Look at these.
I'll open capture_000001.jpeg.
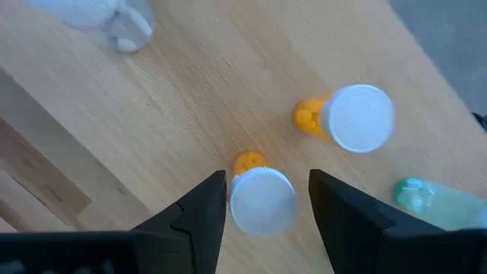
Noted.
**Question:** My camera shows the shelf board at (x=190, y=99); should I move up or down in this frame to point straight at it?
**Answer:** up

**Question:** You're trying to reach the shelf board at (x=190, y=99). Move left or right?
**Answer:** left

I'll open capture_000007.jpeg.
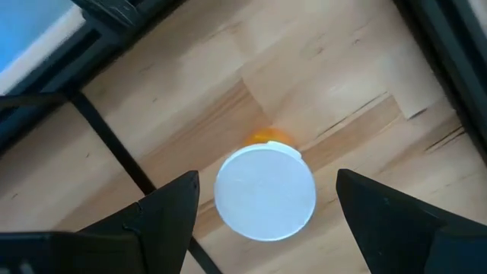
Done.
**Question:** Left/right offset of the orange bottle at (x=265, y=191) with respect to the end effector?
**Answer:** 0.1 inches to the left

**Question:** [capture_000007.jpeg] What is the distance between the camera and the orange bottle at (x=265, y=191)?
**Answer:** 4.3 inches

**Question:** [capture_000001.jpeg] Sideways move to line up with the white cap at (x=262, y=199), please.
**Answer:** 0.2 inches to the left

